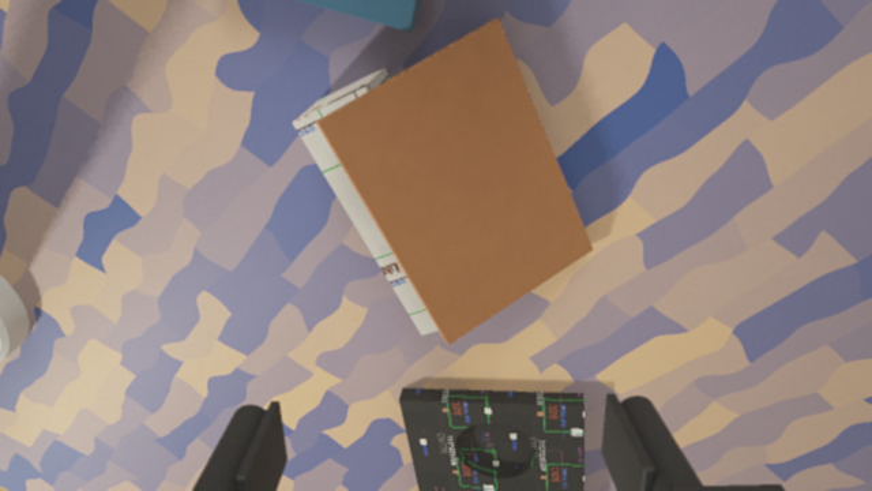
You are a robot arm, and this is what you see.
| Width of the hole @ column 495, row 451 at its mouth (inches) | 2 inches |
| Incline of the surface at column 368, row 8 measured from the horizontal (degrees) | 0° |
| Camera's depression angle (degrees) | 58° |
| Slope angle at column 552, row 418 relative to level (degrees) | 0° |
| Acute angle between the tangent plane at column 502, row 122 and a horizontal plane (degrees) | 32° |
